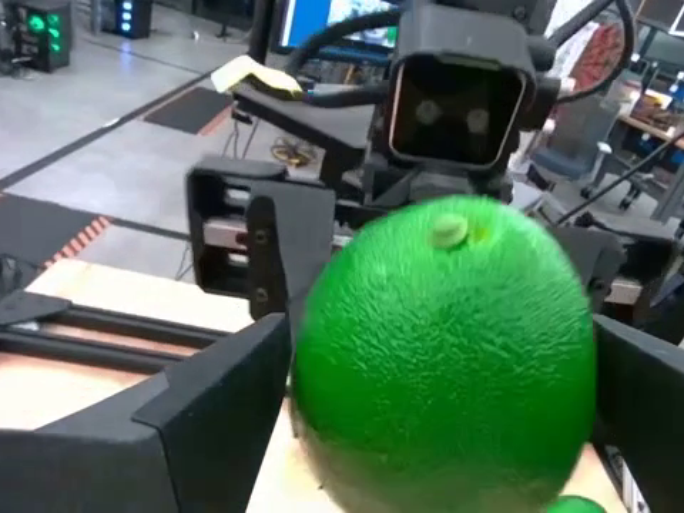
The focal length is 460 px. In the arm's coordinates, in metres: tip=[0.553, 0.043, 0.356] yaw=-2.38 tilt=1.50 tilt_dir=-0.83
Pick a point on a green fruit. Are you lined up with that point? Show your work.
Green fruit: pixel (446, 364)
Spot straight below the gripper: (433, 341)
Error right in the picture ≈ -0.004 m
Error up in the picture ≈ -0.027 m
Picture right, in the arm's axes = (cos(yaw), sin(yaw)) = (cos(-2.38), sin(-2.38)) = (-0.724, -0.690)
Picture up, in the arm's axes = (-sin(yaw), cos(yaw)) = (0.690, -0.724)
Move = error right × picture right + error up × picture up = -0.004 × (-0.724, -0.690) + (-0.027) × (0.690, -0.724) = (-0.016, 0.022) m
Goal = tip + move = (0.553, 0.043) + (-0.016, 0.022) = (0.537, 0.065) m
Distance to move = √((-0.016)² + 0.022²) = 0.027 m
Lined up (within 0.02 m)? 0.027 ≥ 0.02, so no
